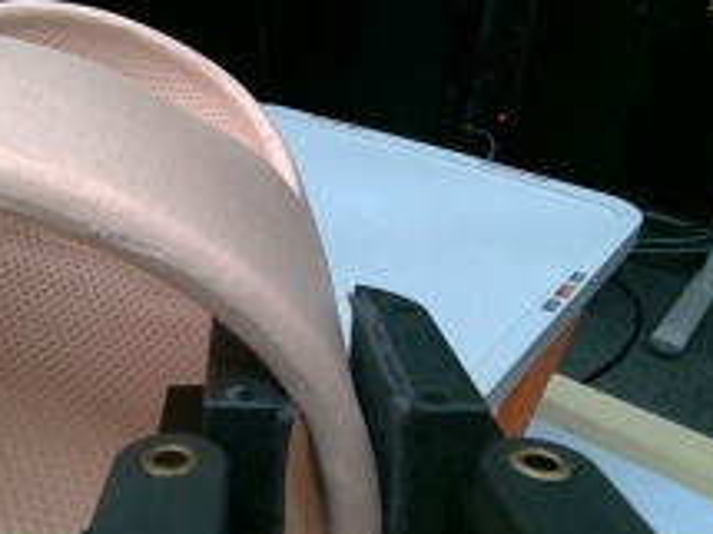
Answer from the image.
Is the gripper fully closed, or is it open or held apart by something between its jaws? Held apart by an object.
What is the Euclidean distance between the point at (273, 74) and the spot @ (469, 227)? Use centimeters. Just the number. 138.4
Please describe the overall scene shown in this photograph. Two dark gripper jaws are positioned on either side of the curved edge of a pale pink item with a mesh-like texture. Behind it is a white surface with rounded corners and a small multicoloured marking near its edge. The background is dark, with a small red light, some cables and a grey floor.
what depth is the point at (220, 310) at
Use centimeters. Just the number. 7.6
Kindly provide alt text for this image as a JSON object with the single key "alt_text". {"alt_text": "Dark gripper jaws around the curved edge of a pale pink textured item, with a white rounded surface behind."}
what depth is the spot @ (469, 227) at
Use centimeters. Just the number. 32.7
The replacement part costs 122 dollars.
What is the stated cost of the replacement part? 122 dollars
